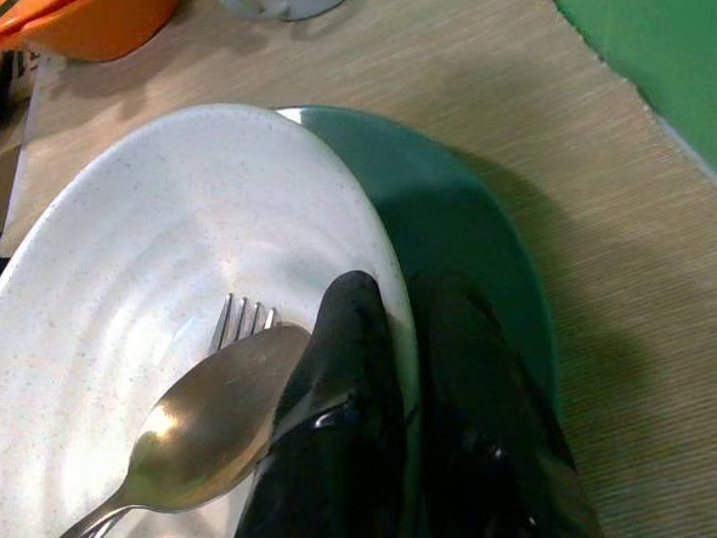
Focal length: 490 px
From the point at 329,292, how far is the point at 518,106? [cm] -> approx. 14.1 cm
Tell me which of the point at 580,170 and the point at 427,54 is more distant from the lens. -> the point at 427,54
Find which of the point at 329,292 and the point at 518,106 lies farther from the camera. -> the point at 518,106
